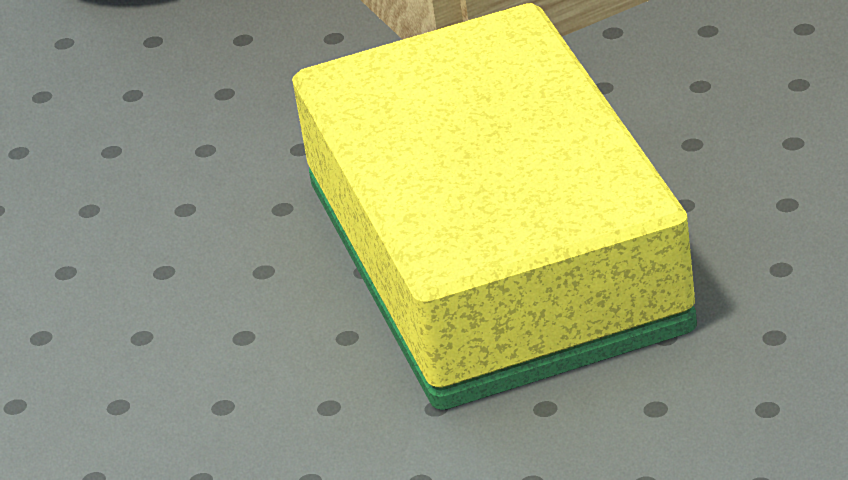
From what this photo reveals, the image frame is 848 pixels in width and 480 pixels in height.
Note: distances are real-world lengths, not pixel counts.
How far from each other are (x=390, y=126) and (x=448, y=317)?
6.8 centimetres

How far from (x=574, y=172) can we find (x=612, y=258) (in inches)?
1.12

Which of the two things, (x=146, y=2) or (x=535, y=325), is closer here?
(x=535, y=325)

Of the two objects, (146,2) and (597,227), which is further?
(146,2)

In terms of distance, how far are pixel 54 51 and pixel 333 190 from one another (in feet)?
0.438

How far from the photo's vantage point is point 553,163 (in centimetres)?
75.0

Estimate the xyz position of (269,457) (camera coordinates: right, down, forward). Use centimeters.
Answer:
(-3.6, 5.1, 73.3)

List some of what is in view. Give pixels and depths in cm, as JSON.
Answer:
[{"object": "sponge", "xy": [495, 205], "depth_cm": 74.0}]

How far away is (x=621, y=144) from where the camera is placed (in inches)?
29.65

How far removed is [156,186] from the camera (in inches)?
32.46

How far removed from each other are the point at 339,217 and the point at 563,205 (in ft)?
0.242

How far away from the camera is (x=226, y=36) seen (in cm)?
87.7

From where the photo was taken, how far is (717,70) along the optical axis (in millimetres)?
835

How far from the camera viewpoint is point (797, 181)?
31.18 inches

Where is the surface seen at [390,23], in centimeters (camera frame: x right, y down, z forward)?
(-0.9, -6.0, 86.9)

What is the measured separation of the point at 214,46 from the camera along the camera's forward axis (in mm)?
874

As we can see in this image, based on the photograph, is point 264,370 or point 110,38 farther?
point 110,38

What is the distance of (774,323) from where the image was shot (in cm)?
74.9
